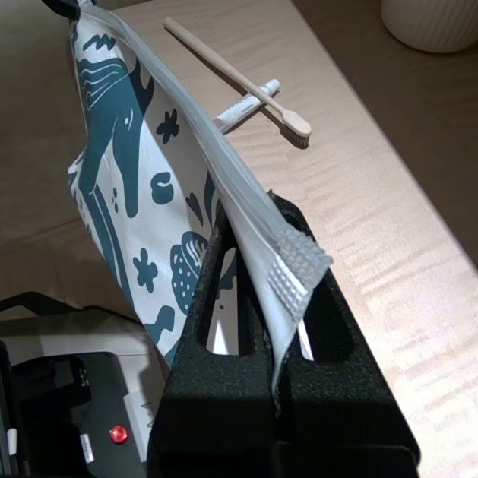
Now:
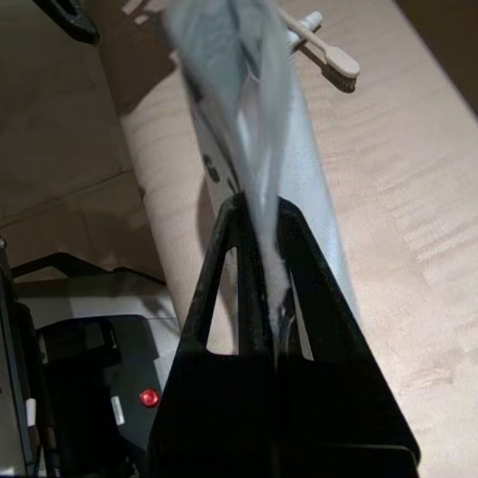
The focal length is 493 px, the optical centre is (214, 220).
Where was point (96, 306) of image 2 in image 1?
[67, 344]
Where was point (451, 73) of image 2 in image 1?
[387, 133]
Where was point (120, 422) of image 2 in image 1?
[89, 460]
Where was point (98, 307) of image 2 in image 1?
[68, 345]
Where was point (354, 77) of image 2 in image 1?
[307, 136]
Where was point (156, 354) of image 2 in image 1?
[126, 390]
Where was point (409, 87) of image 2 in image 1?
[353, 145]
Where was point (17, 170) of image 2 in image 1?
out of view
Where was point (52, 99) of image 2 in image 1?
[23, 141]
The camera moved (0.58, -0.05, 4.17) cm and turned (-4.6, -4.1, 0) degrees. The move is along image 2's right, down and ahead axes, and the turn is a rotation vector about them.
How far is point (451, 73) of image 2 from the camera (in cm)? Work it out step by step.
Match in image 1: (387, 133)
Lens distortion: small
Without the rotation = (387, 133) rotated by (4.6, 4.1, 0) degrees = (431, 88)
Disparity in x = 431 - 451 = -20 px
Pixels from centre = 431 - 214 = 217 px
Depth = (focal length · move right - pixels from centre · move ahead) / disparity = (493 · 0.58 - 217 · 4.17) / (-20) = (285.94 - 904.89) / (-20) = -618.95 / (-20) = 30.9 cm
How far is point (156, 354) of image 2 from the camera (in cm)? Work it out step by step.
Match in image 1: (126, 390)
Lens distortion: small
Without the rotation = (126, 390) rotated by (4.6, 4.1, 0) degrees = (164, 345)
Disparity in y = 345 - 354 = -9 px, too small to triangulate
Estimated depth ≈ 74.8 cm
